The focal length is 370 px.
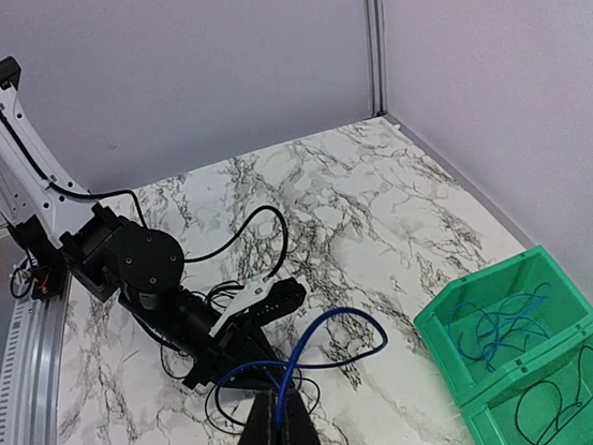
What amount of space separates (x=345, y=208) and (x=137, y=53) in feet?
1.65

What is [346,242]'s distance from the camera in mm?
546

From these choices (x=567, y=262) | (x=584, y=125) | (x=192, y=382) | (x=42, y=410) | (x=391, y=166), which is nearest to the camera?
(x=192, y=382)

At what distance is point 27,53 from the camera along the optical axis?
0.54 metres

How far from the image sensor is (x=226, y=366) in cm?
31.9

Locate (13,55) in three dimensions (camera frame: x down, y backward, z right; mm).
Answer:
(-333, -528, -555)

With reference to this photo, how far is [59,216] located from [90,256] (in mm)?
52

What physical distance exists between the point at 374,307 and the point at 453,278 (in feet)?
0.39

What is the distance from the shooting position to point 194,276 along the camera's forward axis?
0.54 meters

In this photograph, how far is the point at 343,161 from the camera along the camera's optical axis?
70.7 centimetres

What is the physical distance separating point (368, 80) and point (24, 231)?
79.5 centimetres

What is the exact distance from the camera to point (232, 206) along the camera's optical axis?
64.9 centimetres

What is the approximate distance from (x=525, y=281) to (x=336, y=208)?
0.32 meters

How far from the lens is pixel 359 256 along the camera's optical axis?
52.3 cm

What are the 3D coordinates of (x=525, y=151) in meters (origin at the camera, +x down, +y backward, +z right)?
(-0.103, -0.469, 0.340)

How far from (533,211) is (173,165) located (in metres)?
0.73

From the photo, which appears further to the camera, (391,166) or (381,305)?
(391,166)

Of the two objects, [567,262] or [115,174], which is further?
[115,174]

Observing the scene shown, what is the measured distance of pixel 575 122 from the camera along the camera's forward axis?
36.3 cm

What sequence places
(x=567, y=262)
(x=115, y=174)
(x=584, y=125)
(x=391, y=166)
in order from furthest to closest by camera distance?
(x=115, y=174) > (x=391, y=166) > (x=567, y=262) > (x=584, y=125)

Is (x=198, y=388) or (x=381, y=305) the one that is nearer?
(x=198, y=388)

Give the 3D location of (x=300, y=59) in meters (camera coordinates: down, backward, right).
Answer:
(-0.355, -0.756, 0.012)

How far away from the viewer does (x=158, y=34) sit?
62.5cm
